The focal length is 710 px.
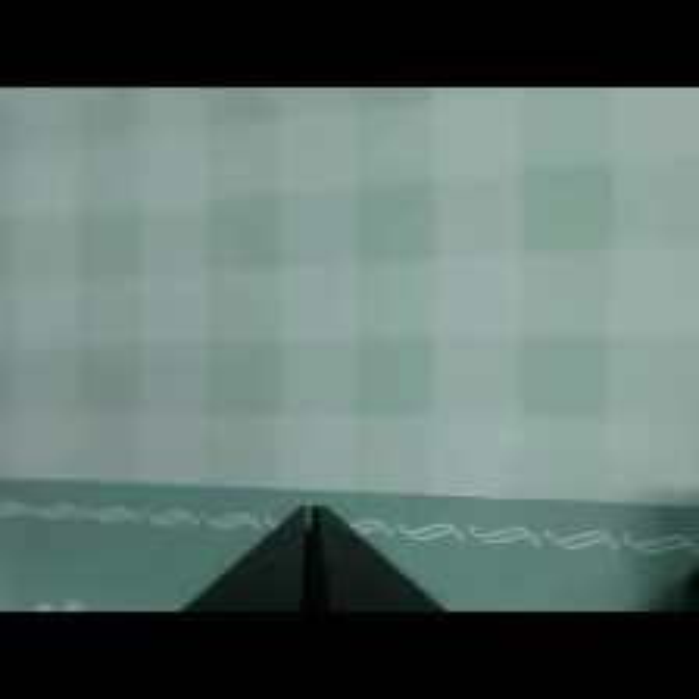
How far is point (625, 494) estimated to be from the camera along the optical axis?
347 millimetres

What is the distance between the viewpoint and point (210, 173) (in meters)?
0.392

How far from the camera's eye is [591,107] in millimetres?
339

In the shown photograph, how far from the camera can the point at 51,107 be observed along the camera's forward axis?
41.1 cm

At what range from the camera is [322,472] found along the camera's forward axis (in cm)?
38.3

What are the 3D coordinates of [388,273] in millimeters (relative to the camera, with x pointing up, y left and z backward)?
(60, -44, -370)

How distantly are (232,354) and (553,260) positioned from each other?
0.566 feet

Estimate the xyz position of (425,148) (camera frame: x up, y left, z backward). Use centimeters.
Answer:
(12.1, -6.2, -36.0)

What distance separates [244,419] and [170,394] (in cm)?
4.7

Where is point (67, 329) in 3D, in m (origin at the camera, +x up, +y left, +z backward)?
(0.035, 0.138, -0.419)

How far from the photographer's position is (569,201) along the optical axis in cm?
34.4

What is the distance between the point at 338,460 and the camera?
14.97 inches

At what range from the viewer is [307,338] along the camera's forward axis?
0.382m

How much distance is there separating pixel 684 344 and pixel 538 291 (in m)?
0.071

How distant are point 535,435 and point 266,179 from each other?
193mm

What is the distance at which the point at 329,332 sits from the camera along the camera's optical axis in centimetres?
37.9

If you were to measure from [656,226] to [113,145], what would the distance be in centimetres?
28.7

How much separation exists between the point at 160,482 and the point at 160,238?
138 millimetres
